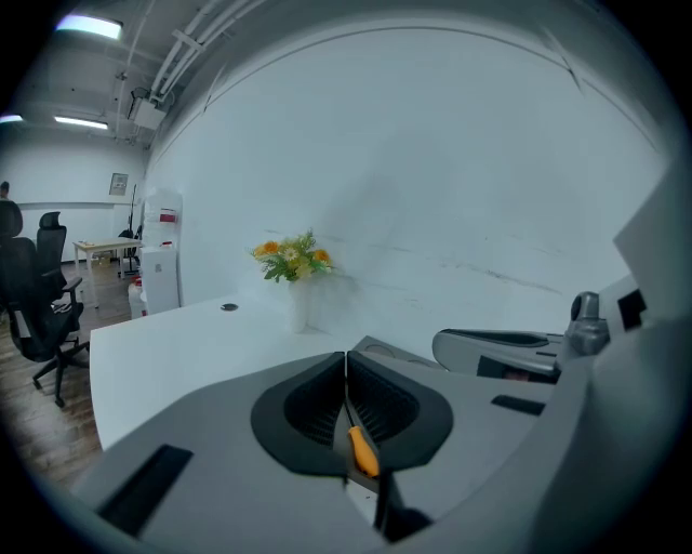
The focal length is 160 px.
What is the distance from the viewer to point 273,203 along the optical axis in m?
0.556

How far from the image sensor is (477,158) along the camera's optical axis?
306 millimetres

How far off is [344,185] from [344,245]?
0.592 feet

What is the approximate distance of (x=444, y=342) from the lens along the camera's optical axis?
0.435ft

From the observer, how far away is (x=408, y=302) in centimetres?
42.6

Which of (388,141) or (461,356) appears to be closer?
(461,356)

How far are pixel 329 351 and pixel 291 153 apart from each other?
688mm

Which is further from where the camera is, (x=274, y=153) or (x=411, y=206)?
(x=274, y=153)

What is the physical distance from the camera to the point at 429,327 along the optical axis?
40.9 cm

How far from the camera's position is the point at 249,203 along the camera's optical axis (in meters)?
0.604

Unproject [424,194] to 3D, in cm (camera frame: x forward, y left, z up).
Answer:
(37.6, -20.6, 21.2)

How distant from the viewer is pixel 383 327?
458mm

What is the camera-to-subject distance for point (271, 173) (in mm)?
544

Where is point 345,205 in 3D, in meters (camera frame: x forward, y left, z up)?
(0.457, 0.000, 0.207)

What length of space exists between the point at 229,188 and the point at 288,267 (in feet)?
2.089

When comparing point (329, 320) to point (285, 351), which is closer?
point (285, 351)

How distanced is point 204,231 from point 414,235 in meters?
1.088
